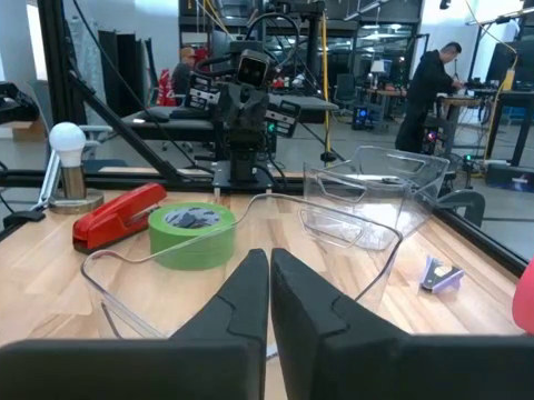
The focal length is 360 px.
Imagine arms parked at each side of the frame. Which arm, right or left, would need to stretch more to reach the purple staple remover?
a: left
b: right
Answer: a
Dragging a cursor across the photo from the left edge to the right edge, which would it pass first, the purple staple remover or the green tape roll?
a: the purple staple remover
b: the green tape roll
Answer: b
If horizontal pixel positions are counted from the image's left edge, is the green tape roll's value smaller or larger than the gripper's?
a: larger
b: smaller
Answer: b
If the items were listed from top to bottom as they appear in the image, would the green tape roll come before the purple staple remover?
a: no
b: yes
Answer: b
